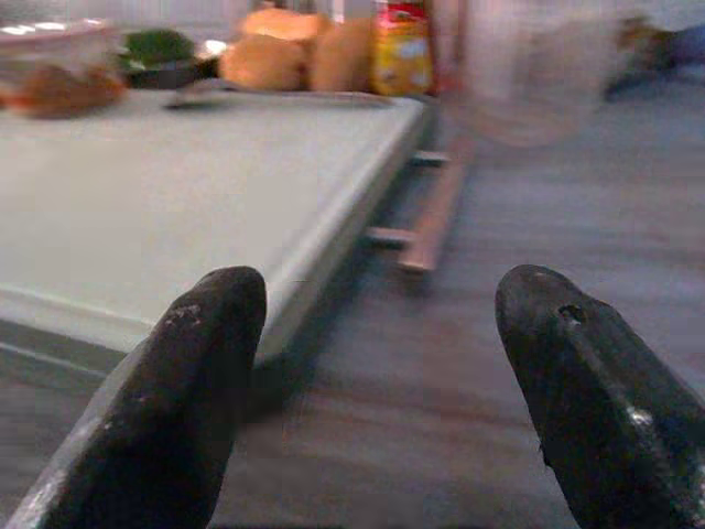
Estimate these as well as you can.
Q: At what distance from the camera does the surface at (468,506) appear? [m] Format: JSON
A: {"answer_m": 0.111}
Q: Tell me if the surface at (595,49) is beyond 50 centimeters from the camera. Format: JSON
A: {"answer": false}
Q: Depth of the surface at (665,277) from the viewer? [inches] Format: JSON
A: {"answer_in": 6.9}
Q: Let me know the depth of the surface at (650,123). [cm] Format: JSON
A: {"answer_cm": 31.0}
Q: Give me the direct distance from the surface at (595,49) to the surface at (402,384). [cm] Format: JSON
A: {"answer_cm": 25.6}
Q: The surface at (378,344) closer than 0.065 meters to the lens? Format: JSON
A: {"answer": false}
